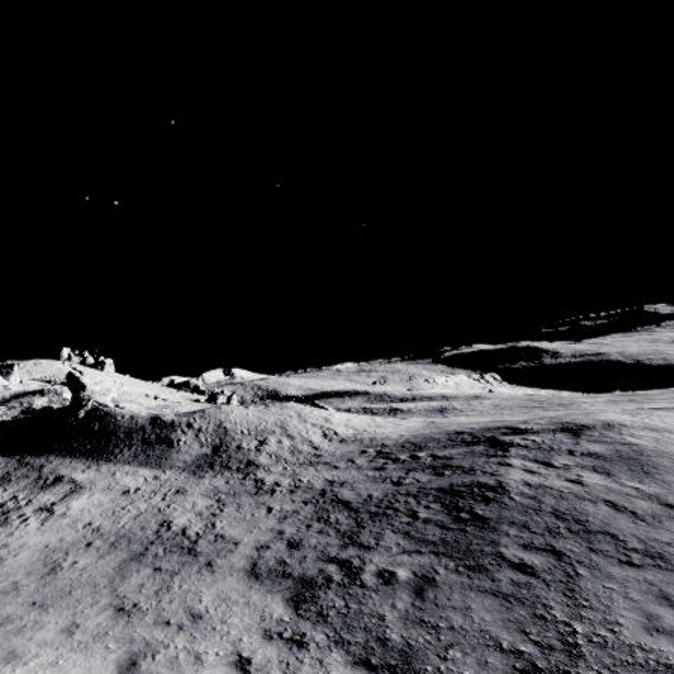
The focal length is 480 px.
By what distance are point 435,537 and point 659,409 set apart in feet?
108

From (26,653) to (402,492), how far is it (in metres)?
11.2

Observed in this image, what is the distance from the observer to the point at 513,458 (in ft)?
58.1

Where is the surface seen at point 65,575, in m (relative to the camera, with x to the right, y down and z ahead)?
(-7.36, 6.52, 11.83)

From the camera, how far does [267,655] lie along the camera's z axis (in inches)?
302

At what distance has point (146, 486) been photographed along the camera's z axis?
70.3ft

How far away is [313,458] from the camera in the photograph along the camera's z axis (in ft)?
81.4

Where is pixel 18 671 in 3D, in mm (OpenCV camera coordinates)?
(-5439, 5765, 7259)

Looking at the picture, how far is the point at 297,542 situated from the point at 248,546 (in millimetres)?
1370

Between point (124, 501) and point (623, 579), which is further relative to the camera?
point (124, 501)

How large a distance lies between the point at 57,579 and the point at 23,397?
128 feet

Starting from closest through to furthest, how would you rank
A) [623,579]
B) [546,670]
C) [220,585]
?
[546,670] → [623,579] → [220,585]

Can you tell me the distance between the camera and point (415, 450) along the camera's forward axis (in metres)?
22.6

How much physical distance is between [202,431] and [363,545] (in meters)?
19.6

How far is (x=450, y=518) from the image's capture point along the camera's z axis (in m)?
13.0

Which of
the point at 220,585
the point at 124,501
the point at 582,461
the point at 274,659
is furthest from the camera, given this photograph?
the point at 124,501

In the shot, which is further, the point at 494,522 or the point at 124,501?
the point at 124,501

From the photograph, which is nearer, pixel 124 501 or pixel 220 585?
pixel 220 585

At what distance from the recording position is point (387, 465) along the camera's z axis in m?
20.6

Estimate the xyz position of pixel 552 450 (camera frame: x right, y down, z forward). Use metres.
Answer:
(7.66, 4.25, 18.17)

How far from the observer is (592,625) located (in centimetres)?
797

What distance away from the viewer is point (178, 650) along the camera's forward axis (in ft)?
25.7

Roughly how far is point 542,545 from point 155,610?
847 centimetres
